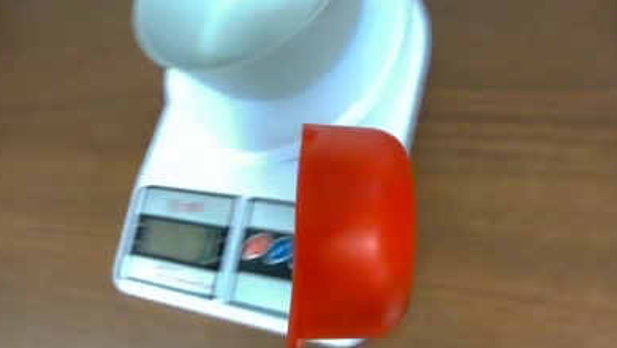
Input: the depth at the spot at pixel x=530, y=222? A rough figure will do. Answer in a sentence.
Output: From where the picture was taken, the spot at pixel x=530, y=222 is about 23 centimetres away.
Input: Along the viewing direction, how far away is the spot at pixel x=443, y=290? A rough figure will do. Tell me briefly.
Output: The spot at pixel x=443, y=290 sits 23 centimetres from the camera.
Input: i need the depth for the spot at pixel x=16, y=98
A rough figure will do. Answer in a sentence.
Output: The z-distance from the camera to the spot at pixel x=16, y=98 is 43 centimetres.
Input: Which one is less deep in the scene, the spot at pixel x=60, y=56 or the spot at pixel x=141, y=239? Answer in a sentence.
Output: Of the spot at pixel x=60, y=56 and the spot at pixel x=141, y=239, the shallower in depth is the spot at pixel x=141, y=239.
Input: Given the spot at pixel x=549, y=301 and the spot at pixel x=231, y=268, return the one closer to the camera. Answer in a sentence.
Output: Of the spot at pixel x=549, y=301 and the spot at pixel x=231, y=268, the one in front from the camera's view is the spot at pixel x=549, y=301.
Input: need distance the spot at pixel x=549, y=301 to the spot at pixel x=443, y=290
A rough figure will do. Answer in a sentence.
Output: From the spot at pixel x=549, y=301 to the spot at pixel x=443, y=290 it is 4 centimetres.
